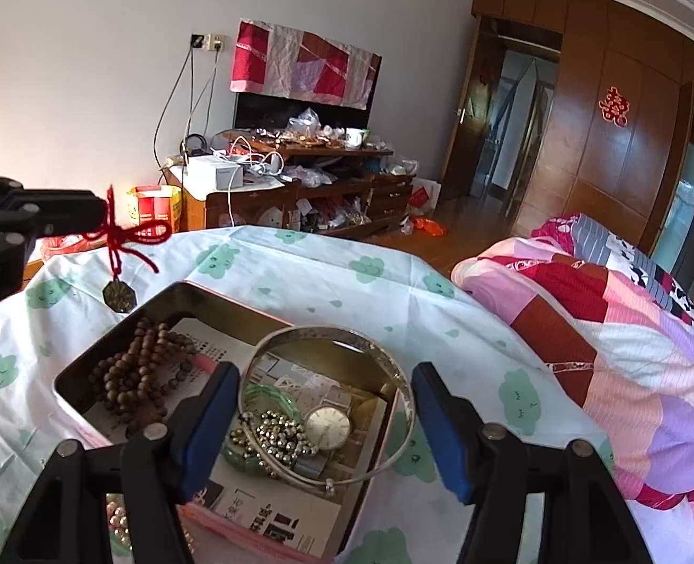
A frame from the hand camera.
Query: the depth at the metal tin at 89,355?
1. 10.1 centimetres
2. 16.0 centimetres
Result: 2. 16.0 centimetres
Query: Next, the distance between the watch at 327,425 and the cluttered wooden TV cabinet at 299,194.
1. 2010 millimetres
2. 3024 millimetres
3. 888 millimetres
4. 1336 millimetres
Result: 4. 1336 millimetres
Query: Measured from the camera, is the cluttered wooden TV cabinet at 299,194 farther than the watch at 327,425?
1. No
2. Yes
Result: 2. Yes
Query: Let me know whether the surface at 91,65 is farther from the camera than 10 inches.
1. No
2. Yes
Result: 2. Yes
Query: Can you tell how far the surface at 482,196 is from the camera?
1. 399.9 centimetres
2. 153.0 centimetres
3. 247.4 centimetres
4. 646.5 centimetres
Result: 1. 399.9 centimetres
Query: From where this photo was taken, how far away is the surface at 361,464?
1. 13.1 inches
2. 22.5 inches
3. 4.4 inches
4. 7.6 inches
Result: 4. 7.6 inches
